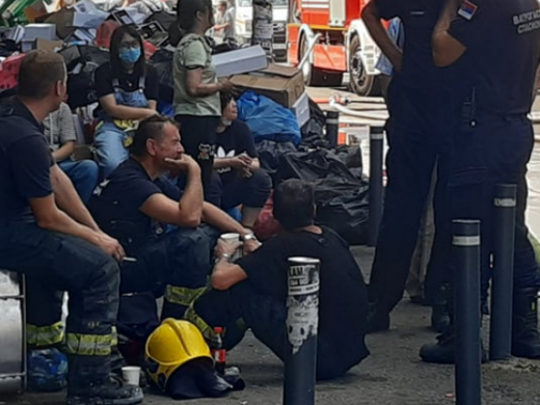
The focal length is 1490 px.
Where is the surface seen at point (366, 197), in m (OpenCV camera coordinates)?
(0.73, -0.04, 11.34)

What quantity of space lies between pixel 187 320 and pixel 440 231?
1782 millimetres

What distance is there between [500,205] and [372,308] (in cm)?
137

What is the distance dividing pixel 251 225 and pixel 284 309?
131 inches

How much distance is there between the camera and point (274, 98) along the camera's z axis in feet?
39.0

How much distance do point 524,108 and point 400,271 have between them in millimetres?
1243

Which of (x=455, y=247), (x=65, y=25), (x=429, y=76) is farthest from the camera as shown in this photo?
(x=65, y=25)

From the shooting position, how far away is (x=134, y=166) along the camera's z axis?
748cm

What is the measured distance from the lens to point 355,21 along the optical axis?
90.2 feet

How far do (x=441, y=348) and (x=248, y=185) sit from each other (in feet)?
10.0

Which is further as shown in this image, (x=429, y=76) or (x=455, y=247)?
(x=429, y=76)

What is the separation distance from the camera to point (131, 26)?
10020 mm

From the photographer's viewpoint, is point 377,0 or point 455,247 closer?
point 455,247

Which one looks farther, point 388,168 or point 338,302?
point 388,168

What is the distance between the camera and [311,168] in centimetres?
1161

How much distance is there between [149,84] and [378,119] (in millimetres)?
12678

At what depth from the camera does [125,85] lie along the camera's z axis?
9.65 meters

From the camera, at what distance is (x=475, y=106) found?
746 centimetres

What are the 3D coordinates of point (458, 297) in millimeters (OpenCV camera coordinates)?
(795, 401, 6332)

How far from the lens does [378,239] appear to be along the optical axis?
27.2ft

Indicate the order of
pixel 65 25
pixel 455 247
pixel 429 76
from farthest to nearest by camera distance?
pixel 65 25 → pixel 429 76 → pixel 455 247

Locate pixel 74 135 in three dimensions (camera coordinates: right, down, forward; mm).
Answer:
(-1308, -448, 9963)

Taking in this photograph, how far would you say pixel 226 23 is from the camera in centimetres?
3620
